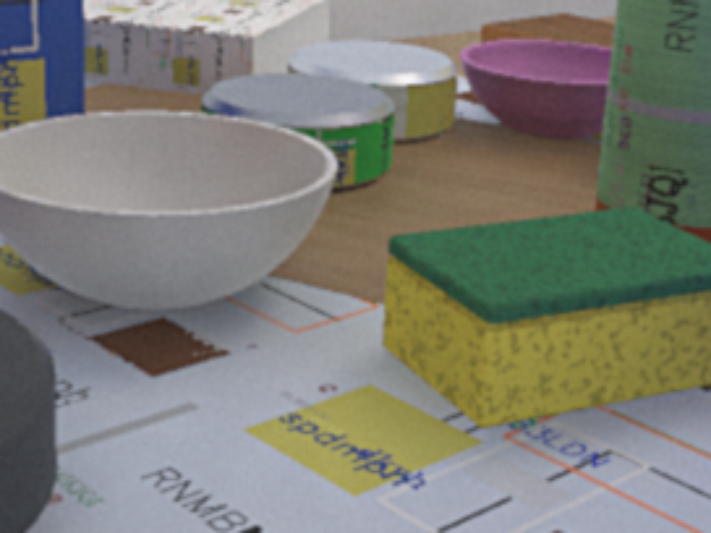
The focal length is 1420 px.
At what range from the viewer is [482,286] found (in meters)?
0.405

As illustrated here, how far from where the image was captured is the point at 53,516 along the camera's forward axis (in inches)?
13.84

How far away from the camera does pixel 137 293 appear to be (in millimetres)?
455

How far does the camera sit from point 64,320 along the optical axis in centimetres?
46.5

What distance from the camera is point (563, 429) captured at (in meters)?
0.409

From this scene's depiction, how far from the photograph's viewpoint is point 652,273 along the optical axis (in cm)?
42.2
